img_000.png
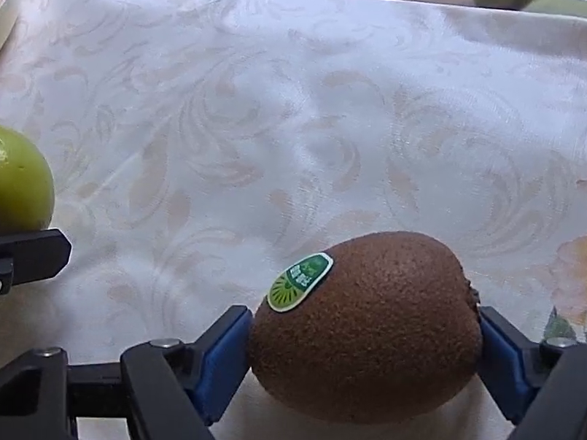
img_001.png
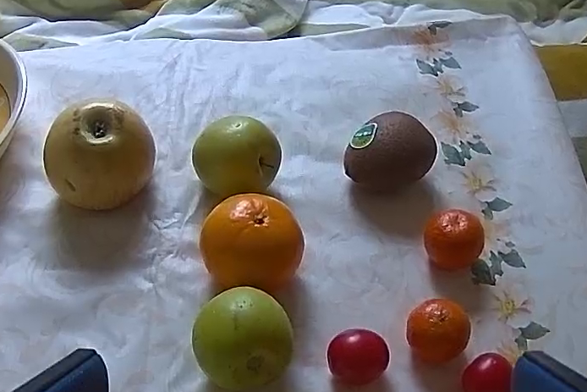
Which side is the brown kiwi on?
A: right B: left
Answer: A
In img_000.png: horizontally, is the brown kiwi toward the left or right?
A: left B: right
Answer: B
